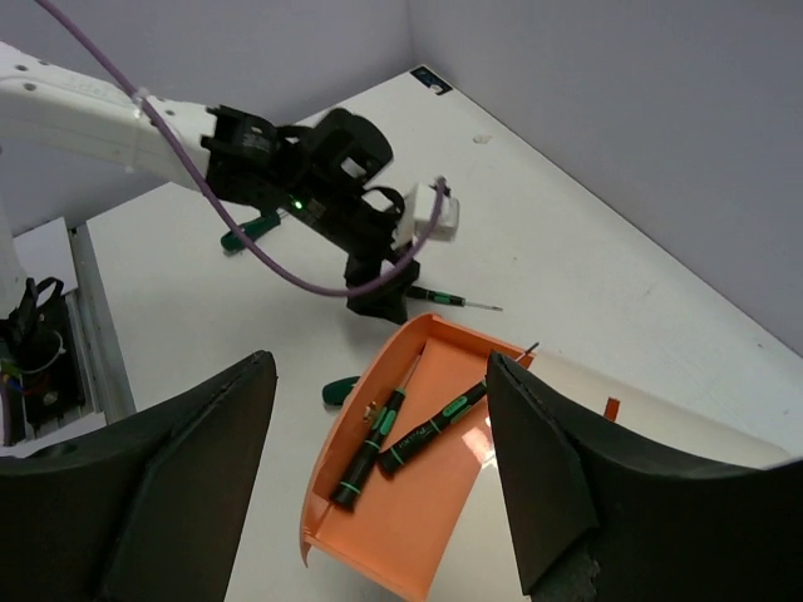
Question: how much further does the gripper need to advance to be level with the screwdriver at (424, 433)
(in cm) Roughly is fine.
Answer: 7 centimetres

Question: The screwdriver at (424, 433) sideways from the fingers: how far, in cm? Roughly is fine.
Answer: 2 centimetres right

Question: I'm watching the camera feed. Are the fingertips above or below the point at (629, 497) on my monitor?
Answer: above

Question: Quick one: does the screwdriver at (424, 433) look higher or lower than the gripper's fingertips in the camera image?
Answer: lower

